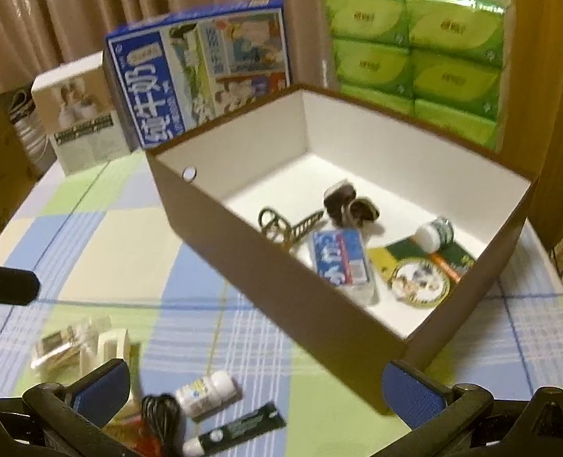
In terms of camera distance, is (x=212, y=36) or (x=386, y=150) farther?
(x=212, y=36)

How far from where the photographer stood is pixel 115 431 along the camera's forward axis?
10.17 inches

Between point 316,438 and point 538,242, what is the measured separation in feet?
1.19

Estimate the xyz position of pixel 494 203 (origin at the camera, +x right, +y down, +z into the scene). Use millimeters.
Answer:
(233, -32, 376)

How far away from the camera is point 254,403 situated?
0.30 metres

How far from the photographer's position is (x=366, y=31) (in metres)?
0.50

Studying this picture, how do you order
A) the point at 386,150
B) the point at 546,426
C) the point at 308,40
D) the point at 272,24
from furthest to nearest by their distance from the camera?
the point at 308,40 > the point at 272,24 > the point at 386,150 > the point at 546,426

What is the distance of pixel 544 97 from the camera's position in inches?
25.70

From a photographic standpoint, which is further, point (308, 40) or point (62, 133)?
point (308, 40)

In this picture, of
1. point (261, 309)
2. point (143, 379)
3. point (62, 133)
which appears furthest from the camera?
point (62, 133)

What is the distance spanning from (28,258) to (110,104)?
0.29 meters

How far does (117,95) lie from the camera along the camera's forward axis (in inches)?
23.55

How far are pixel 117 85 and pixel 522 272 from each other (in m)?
0.65

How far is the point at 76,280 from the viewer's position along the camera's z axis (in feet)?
1.44

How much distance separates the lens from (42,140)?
4.611 ft

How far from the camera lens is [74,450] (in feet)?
0.19

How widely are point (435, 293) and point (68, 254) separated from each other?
1.535 ft

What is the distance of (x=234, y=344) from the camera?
1.168ft

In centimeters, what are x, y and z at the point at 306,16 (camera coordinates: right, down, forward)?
(10.7, -81.6, 132.4)

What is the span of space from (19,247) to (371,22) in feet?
2.05

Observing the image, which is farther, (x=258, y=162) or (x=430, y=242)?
(x=258, y=162)

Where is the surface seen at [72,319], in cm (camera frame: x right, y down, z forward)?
(-24.2, 10.2, 39.3)

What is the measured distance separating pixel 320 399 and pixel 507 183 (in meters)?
0.28
